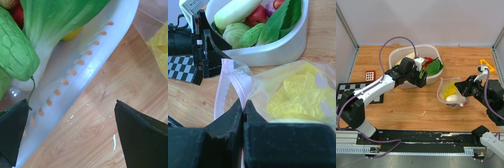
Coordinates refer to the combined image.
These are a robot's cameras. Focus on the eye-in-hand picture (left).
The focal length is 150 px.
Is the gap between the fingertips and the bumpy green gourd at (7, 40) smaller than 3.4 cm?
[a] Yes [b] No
[b] No
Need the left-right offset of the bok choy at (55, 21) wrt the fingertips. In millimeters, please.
left by 18 mm
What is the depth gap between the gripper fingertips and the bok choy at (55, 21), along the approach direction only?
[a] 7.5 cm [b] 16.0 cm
[a] 7.5 cm
